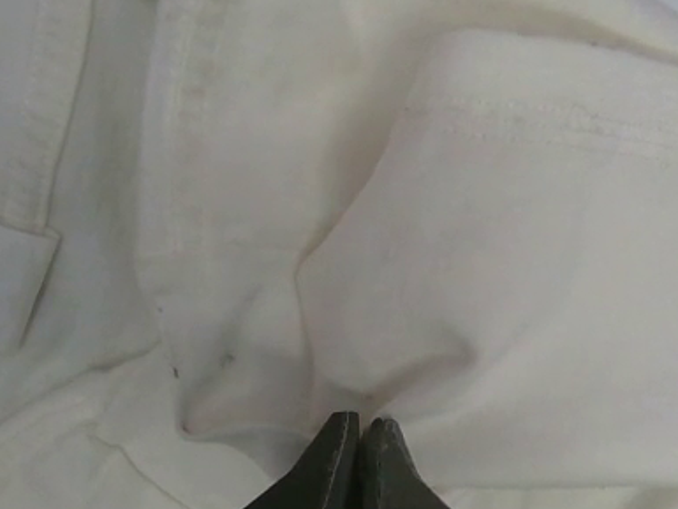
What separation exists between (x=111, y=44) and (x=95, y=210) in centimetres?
3.8

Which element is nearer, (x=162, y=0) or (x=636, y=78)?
(x=162, y=0)

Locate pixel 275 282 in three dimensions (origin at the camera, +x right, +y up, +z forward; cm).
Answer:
(-1.5, -0.7, 17.4)

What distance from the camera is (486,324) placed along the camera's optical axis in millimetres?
173

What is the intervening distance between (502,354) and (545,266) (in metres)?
0.03

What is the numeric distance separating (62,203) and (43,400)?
51mm

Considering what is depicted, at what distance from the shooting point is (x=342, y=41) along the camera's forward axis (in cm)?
16.7

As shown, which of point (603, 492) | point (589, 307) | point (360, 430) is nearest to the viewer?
point (360, 430)

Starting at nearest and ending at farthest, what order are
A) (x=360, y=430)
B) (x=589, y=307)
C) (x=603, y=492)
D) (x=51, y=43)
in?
(x=360, y=430)
(x=51, y=43)
(x=589, y=307)
(x=603, y=492)

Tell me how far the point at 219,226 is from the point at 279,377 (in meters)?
0.04

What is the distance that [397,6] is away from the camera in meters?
0.17

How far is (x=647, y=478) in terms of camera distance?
0.639 feet

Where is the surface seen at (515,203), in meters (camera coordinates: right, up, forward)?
(0.045, 0.013, 0.175)

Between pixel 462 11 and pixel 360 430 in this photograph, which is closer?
pixel 360 430

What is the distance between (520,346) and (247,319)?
0.234 feet

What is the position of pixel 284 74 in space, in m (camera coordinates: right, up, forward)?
(-0.012, 0.041, 0.165)

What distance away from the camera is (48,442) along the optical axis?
0.18 meters

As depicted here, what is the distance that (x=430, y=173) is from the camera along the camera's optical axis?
171 millimetres

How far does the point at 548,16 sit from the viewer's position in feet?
0.55

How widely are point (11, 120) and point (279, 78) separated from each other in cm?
6.1

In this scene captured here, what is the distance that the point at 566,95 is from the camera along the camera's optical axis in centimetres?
17.2

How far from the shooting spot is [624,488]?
204 millimetres

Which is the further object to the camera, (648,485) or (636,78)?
(648,485)
